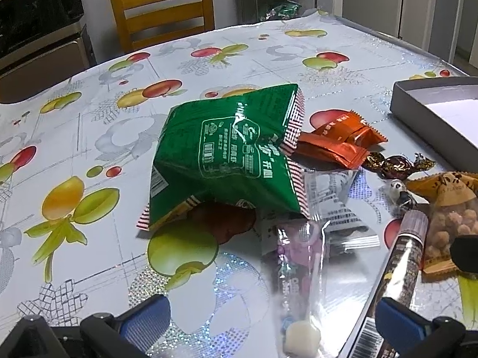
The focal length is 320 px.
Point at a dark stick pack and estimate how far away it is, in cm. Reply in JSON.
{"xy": [397, 283], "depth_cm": 17.9}
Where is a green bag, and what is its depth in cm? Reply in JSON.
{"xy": [230, 155], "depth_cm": 18.7}
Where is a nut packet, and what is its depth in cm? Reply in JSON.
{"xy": [452, 215], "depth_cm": 19.5}
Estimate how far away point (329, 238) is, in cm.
19.7
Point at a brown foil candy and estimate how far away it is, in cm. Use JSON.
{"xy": [397, 164], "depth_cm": 25.7}
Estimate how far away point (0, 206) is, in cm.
27.1
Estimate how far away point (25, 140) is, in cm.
36.7
